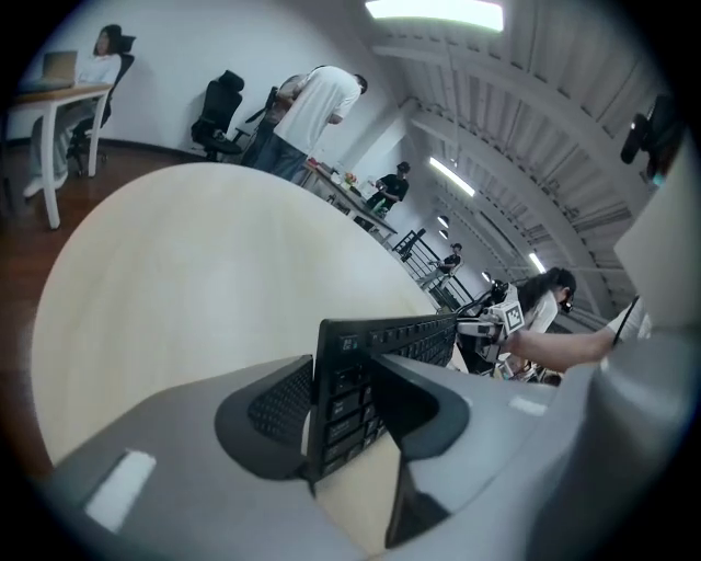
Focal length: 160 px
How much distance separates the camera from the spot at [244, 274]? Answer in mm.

around 199 mm

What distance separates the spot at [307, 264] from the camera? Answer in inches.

around 12.2 in

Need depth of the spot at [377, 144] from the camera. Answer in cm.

around 243.2 cm

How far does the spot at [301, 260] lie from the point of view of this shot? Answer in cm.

around 30.8 cm

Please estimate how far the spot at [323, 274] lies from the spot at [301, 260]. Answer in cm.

around 5.1 cm

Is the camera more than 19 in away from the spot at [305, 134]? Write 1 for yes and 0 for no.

1

